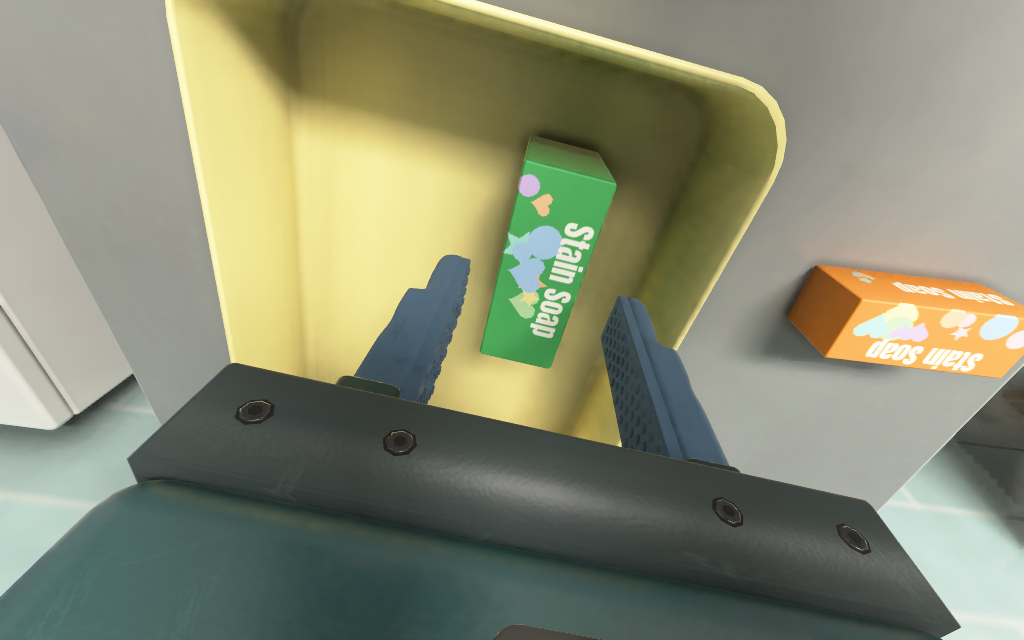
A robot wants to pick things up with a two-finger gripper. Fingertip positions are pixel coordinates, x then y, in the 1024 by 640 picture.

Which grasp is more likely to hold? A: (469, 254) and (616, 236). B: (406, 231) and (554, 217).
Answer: A

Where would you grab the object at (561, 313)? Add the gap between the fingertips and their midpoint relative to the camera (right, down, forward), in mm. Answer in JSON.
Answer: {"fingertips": [[480, 236], [597, 265]], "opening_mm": 58, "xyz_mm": [13, -33, 193]}

